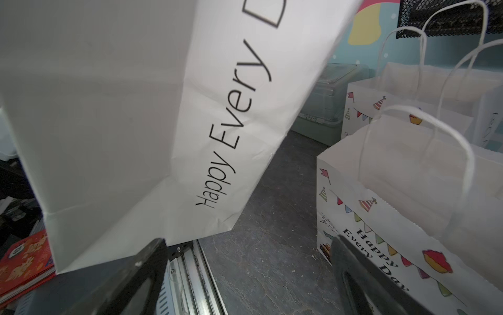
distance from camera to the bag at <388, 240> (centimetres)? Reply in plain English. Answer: The camera sees the bag at <388, 240> at a depth of 21.3 cm.
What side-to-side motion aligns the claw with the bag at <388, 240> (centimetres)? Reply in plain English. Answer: To line the gripper up with the bag at <388, 240>, it needs to move 17.0 cm to the right.
